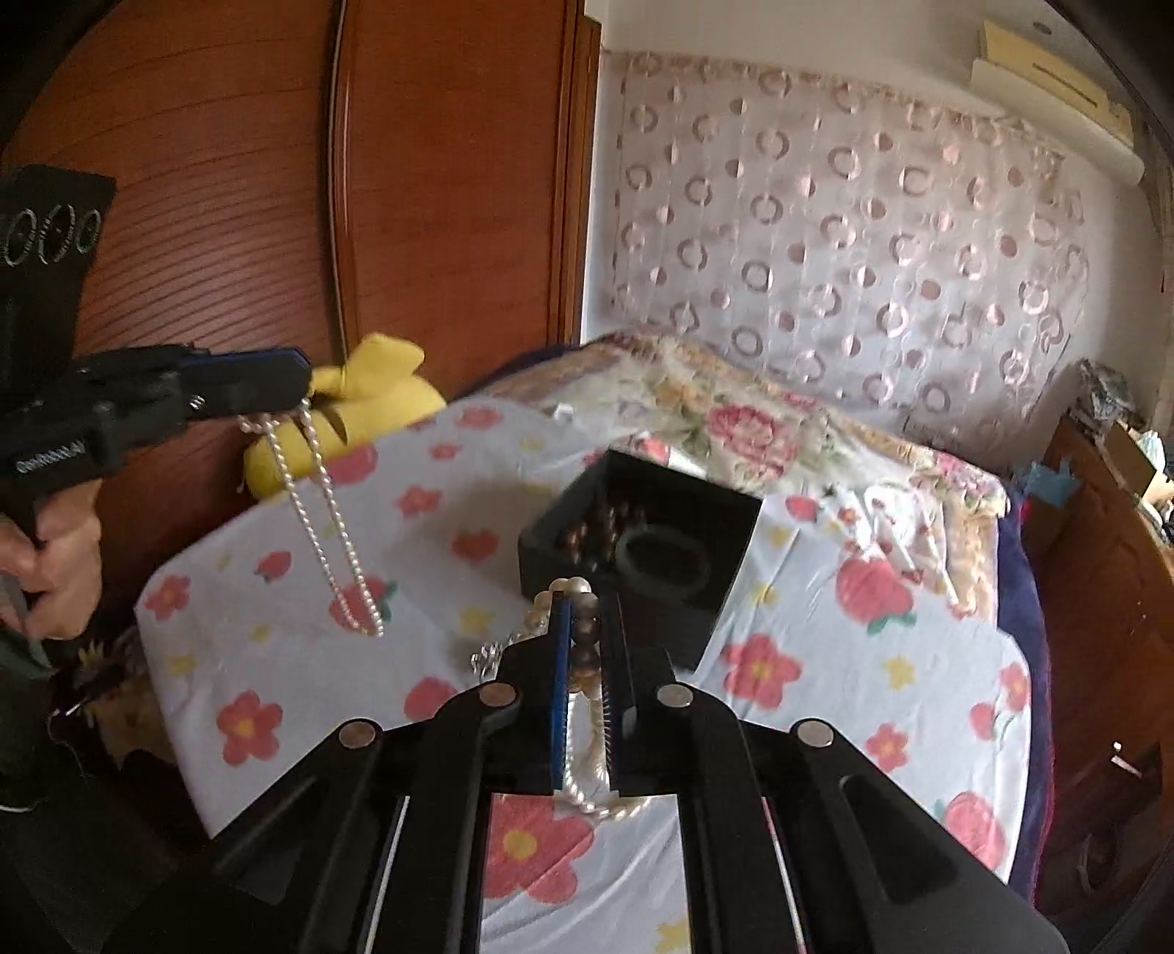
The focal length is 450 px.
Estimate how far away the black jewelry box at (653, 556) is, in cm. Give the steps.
True size ≈ 13.6 cm
Endpoints: (545, 511), (730, 589)
Apparent size = √((730 - 545)² + (589 - 511)²) = 201 px
Depth = focal length × true size / apparent size = 450 × 13.6 / 201 = 30.4 cm
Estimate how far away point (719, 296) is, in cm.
187.6
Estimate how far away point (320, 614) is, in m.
0.272
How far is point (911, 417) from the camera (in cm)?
160.0
